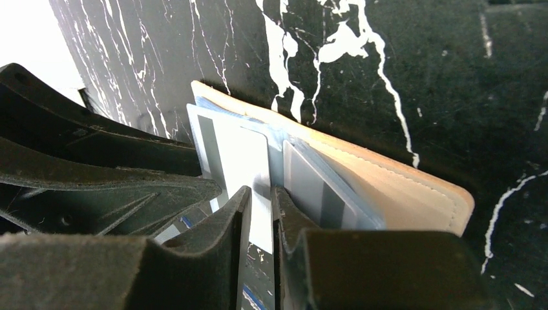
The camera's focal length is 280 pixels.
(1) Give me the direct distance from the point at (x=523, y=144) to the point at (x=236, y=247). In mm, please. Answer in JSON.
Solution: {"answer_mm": 88}
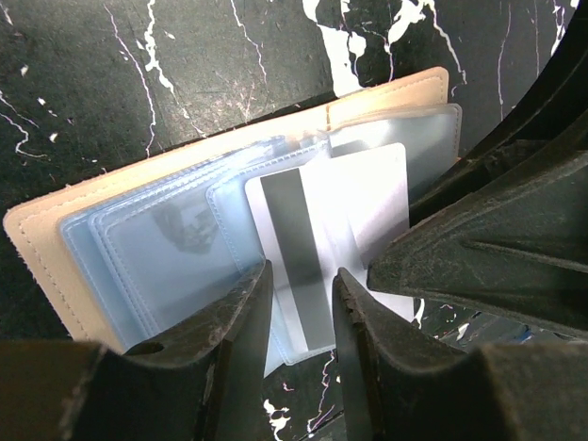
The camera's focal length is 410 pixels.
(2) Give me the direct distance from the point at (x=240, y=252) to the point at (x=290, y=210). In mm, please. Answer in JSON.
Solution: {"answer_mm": 22}
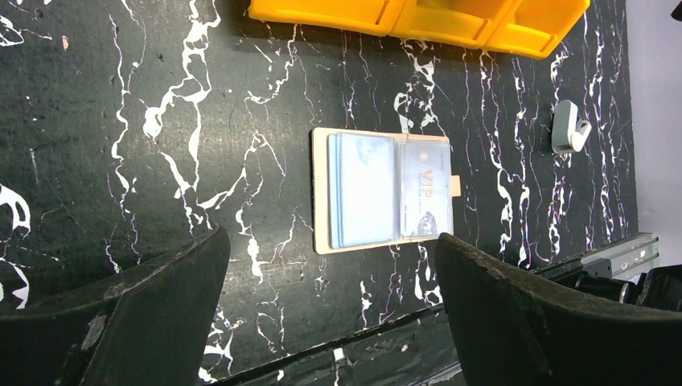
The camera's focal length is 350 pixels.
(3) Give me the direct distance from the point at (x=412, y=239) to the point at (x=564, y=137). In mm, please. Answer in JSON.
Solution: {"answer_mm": 284}
